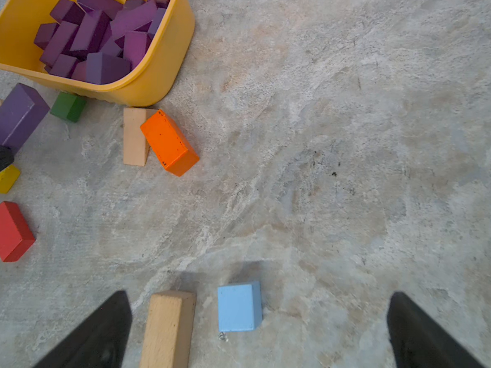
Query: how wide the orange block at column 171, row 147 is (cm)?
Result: 3.6
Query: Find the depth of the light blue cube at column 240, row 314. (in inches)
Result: 9.4
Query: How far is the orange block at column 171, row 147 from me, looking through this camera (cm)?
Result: 29.8
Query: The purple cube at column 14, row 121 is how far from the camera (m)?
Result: 0.247
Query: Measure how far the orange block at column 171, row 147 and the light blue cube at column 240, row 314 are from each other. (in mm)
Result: 166
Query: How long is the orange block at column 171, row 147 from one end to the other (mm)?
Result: 68
